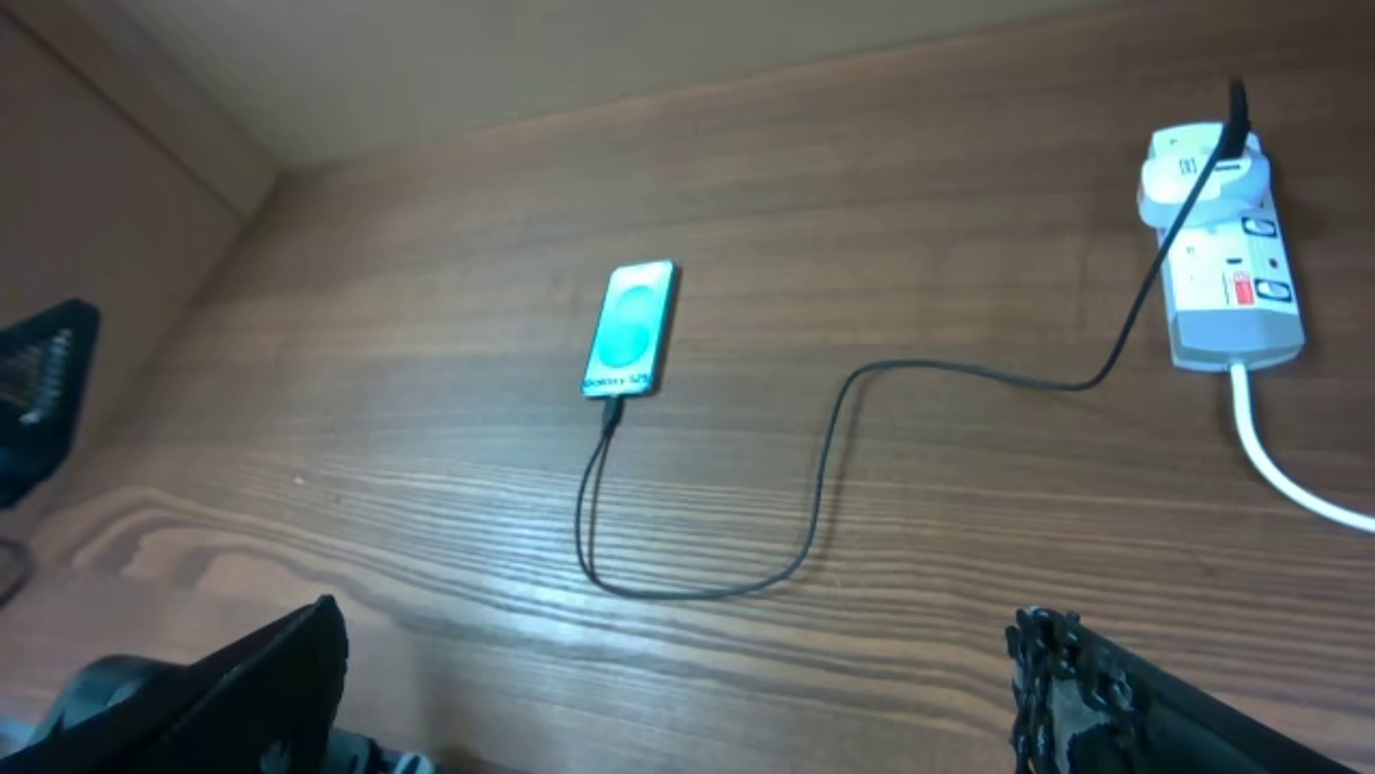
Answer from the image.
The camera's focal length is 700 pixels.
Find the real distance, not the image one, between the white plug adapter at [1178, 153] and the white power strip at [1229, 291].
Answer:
About 0.104 m.
